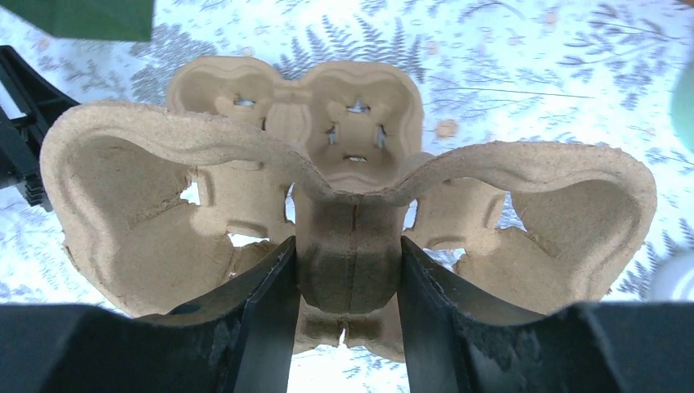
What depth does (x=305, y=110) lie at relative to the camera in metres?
0.30

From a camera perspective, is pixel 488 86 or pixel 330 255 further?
pixel 488 86

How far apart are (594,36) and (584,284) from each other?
31.3 centimetres

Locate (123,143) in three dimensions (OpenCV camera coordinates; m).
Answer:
(-0.081, -0.020, 0.126)

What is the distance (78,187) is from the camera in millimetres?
124

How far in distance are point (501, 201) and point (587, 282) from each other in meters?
0.04

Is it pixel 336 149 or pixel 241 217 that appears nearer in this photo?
pixel 241 217

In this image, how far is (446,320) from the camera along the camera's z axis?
6.7 centimetres

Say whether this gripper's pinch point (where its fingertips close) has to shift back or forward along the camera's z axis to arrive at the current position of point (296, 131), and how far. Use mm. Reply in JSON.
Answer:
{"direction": "forward", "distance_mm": 146}

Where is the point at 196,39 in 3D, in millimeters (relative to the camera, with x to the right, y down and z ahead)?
(-156, -164, 357)

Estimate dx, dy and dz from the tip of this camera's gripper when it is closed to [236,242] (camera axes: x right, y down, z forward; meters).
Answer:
(-0.056, 0.003, 0.029)

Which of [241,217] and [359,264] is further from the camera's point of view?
[241,217]

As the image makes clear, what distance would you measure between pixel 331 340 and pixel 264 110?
0.775 ft

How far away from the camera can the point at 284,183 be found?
15.5cm

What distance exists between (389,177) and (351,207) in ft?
0.63

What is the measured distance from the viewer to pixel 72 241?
0.440 ft

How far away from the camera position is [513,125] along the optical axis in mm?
337

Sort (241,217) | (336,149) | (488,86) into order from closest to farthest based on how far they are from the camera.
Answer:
(241,217) → (336,149) → (488,86)

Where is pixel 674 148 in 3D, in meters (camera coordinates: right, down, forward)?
(0.304, -0.049, 0.328)

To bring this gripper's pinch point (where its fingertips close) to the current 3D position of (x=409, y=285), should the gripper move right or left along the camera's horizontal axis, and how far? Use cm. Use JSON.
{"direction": "right", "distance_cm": 1.9}

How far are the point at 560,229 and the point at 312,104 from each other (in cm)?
21.9

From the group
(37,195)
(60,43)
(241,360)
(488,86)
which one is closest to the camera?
(241,360)

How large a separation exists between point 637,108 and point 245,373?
0.41 m

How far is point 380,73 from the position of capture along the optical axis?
285mm

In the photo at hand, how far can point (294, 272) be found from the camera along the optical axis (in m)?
0.12

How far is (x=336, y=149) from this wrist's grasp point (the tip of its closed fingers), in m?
0.18

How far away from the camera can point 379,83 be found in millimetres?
288
